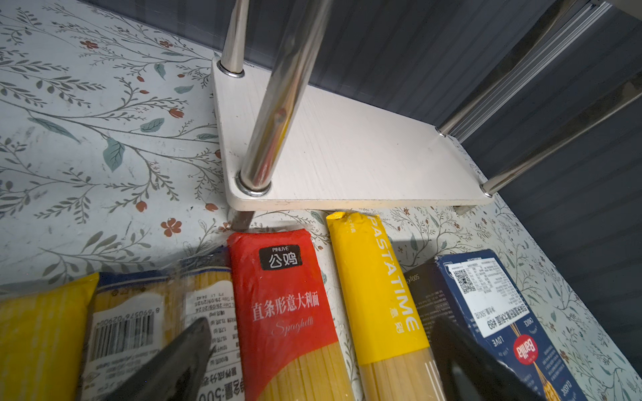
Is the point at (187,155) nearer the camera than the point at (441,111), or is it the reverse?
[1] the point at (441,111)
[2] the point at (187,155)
2
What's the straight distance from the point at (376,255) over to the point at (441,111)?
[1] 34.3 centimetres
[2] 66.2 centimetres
2
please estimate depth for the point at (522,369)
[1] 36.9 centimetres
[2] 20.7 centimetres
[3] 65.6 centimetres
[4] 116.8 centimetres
2
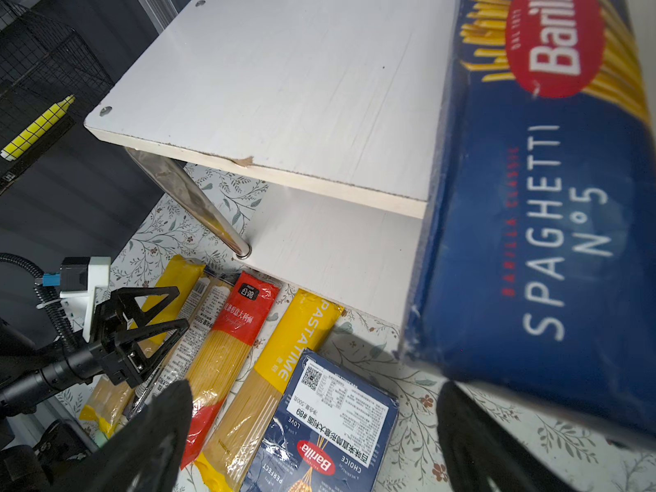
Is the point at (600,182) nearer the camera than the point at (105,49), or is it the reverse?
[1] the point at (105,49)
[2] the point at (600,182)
2
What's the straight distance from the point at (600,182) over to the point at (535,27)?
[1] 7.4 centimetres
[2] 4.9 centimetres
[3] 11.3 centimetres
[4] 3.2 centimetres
1
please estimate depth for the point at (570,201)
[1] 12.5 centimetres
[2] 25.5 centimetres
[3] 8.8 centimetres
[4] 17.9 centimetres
3
